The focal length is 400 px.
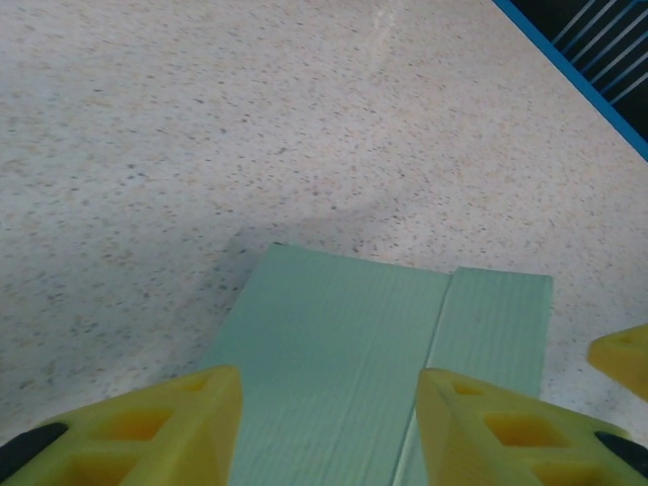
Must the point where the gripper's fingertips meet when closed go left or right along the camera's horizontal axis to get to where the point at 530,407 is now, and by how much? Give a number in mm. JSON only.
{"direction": "right", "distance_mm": 36}

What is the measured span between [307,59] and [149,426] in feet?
1.159

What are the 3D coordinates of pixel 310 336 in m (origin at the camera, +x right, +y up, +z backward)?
(-0.006, -0.043, -0.182)

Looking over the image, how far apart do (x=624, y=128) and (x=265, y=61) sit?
0.445 meters

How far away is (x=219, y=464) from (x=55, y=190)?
9.27 inches

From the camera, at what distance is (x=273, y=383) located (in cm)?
17.3

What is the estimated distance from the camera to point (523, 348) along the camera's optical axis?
145mm

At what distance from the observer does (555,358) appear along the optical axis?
11.74 inches

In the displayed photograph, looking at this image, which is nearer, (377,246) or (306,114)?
(377,246)

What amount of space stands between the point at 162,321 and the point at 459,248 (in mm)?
225

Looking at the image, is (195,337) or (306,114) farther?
(306,114)

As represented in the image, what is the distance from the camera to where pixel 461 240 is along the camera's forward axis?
1.055 feet

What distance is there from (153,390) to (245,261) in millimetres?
186

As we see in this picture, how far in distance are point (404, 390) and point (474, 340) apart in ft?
0.111

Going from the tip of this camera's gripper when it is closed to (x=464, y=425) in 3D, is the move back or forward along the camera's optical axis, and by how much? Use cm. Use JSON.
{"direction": "back", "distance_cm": 2.9}

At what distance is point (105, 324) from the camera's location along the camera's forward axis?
221 mm

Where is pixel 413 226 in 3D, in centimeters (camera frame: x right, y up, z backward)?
(7.1, 1.3, -31.4)

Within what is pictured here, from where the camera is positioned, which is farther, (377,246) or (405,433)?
(377,246)

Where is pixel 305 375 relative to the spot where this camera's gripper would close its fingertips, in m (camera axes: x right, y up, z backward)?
(-0.009, -0.023, -0.078)

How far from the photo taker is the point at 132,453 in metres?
0.057

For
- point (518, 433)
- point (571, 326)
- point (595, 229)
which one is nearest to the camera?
point (518, 433)

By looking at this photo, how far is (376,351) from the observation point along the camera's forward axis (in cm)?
16.7

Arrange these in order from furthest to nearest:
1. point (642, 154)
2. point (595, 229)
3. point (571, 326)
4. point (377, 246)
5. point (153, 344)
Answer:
point (642, 154) → point (595, 229) → point (571, 326) → point (377, 246) → point (153, 344)

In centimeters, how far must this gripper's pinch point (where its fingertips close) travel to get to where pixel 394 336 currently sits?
8.1

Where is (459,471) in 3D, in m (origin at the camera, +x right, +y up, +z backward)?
(0.023, -0.039, -0.066)

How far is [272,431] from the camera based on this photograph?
160 mm

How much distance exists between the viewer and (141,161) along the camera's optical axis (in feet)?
0.884
